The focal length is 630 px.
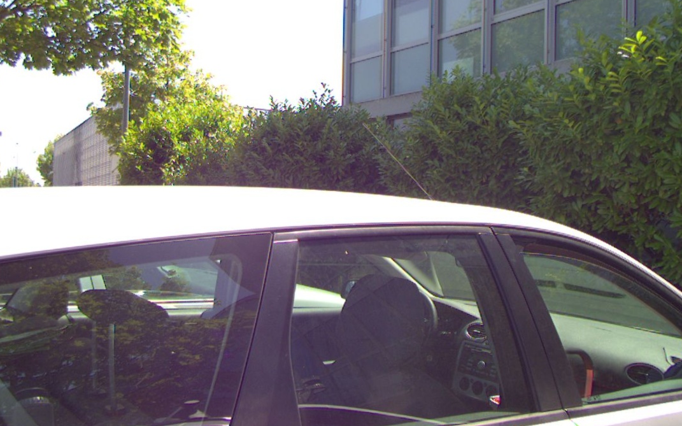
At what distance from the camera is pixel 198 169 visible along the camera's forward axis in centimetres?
1136

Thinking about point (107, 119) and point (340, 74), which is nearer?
point (340, 74)

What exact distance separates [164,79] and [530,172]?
52.9ft

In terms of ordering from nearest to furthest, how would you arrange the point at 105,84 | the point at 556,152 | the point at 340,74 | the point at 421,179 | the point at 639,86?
the point at 639,86
the point at 556,152
the point at 421,179
the point at 340,74
the point at 105,84

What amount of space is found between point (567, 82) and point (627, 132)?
35.5 inches

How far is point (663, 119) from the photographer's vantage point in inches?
204

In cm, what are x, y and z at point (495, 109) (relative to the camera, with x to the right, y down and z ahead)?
(173, -113, 743)

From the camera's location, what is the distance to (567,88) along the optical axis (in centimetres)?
593

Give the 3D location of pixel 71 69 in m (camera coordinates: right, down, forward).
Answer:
(-5.00, -2.56, 11.05)

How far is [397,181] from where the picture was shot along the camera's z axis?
804cm

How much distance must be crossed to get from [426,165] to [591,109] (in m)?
2.46

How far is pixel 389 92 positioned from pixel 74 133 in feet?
172

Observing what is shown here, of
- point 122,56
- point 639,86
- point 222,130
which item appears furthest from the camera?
point 222,130

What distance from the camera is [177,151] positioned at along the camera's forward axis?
12.0m

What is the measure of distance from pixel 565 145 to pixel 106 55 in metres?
6.57

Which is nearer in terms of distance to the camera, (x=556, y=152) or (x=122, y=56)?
(x=556, y=152)

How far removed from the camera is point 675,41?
512 cm

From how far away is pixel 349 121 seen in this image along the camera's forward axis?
996cm

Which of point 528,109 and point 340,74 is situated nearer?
point 528,109

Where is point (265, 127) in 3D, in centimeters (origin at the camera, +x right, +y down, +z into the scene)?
(-118, -127, 955)

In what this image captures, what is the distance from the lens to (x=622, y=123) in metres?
5.36

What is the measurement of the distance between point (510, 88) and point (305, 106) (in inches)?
116

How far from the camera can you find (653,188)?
5.38 meters
